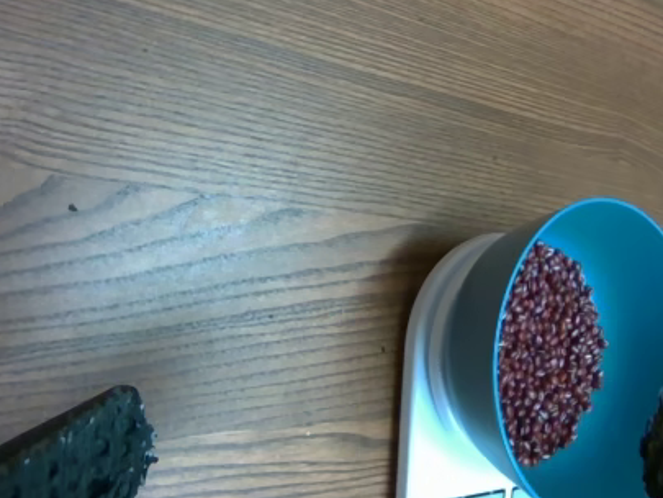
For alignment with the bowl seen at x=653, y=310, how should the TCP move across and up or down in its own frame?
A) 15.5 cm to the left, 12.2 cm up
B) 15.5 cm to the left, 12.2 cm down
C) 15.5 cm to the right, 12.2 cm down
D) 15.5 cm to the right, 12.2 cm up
C) 15.5 cm to the right, 12.2 cm down
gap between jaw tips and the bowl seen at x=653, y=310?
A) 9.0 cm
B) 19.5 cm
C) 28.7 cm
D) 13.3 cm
C) 28.7 cm
